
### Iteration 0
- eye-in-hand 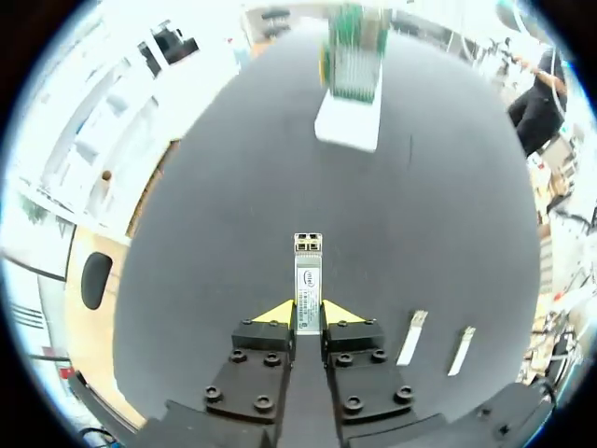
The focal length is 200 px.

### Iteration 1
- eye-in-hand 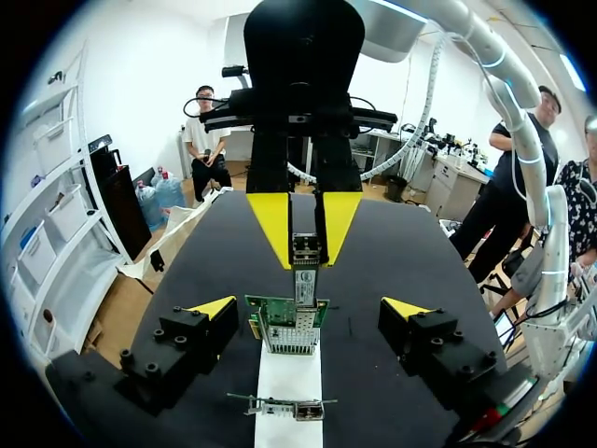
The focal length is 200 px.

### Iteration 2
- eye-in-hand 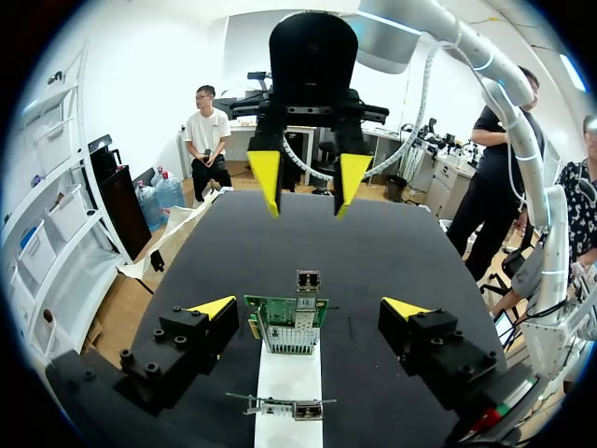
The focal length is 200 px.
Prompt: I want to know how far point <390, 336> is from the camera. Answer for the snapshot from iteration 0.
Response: about 16.0 centimetres

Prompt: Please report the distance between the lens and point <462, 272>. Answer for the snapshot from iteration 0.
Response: about 17.1 centimetres

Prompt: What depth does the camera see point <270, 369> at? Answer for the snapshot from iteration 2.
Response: about 20.4 centimetres

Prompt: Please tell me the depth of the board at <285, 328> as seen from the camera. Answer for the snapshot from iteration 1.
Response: about 16.6 centimetres

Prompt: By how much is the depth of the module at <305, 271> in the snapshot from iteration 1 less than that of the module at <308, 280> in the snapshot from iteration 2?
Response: 3.3 centimetres

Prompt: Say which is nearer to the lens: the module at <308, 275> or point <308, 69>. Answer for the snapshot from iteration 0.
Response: the module at <308, 275>

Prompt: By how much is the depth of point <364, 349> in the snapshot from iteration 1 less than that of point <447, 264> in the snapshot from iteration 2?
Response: 14.4 centimetres

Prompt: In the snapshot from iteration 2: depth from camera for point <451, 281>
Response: about 34.4 centimetres

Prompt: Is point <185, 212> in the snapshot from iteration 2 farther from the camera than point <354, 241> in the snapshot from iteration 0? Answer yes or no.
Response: yes

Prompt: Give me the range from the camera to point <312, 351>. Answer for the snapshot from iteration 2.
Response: about 21.1 centimetres

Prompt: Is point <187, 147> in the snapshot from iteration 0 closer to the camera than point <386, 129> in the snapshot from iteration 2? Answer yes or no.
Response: yes

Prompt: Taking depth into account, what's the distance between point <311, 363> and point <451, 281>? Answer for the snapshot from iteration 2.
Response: about 35.0 centimetres

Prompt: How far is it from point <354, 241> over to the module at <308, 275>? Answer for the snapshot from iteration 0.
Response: about 9.7 centimetres

